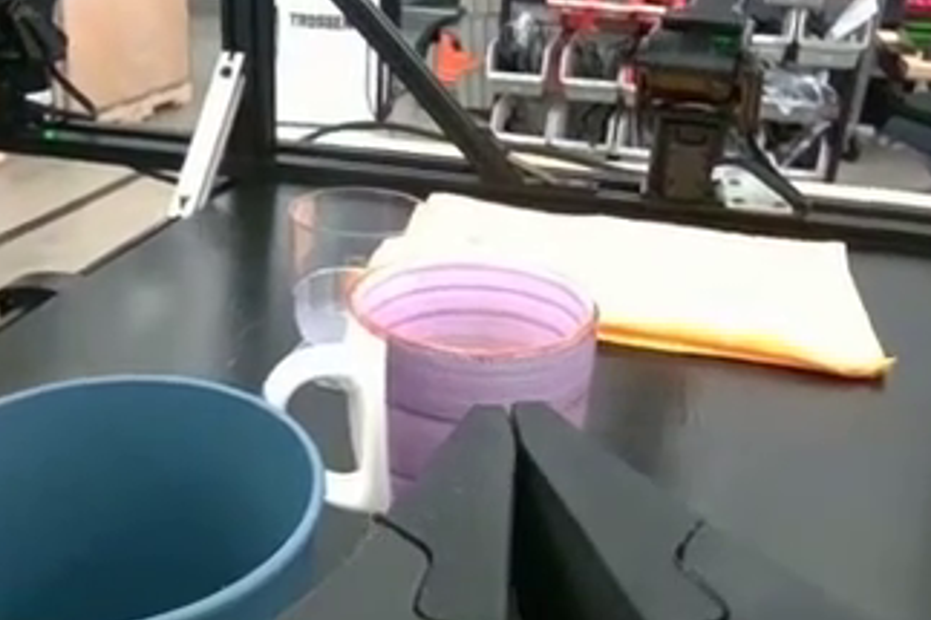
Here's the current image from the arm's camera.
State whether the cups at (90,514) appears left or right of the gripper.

left

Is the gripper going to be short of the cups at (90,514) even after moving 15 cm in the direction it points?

no

